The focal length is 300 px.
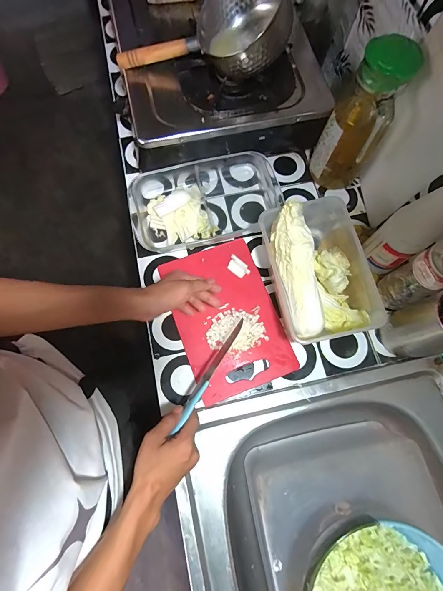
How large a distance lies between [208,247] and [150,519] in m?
0.440

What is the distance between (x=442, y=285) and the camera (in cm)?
42.6

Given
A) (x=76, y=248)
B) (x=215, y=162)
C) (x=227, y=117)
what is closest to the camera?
(x=227, y=117)

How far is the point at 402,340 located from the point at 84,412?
1.641 ft

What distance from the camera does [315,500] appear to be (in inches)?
17.89

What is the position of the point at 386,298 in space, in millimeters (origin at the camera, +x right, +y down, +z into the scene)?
(302, 5, 549)

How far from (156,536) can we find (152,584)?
15.2cm

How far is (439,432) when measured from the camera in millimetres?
499

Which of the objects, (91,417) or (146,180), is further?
(146,180)

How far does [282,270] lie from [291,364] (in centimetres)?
17.5

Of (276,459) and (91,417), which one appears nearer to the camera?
(91,417)

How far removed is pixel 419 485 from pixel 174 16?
3.199 ft

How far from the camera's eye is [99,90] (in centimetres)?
164.5

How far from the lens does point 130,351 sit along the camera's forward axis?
2.409 ft

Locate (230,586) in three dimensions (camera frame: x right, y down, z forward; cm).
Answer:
(1.4, 42.8, 44.1)

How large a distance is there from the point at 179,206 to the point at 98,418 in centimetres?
39.3

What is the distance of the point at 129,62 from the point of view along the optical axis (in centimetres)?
55.3

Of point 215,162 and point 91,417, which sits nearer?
point 91,417

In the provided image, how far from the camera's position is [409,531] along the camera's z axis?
392 mm

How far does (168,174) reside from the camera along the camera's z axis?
614 millimetres

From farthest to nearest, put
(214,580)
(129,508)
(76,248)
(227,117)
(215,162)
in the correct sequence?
(76,248) > (215,162) > (227,117) > (214,580) > (129,508)

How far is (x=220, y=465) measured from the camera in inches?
19.71

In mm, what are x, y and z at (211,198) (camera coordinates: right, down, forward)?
(-21, -199, 617)
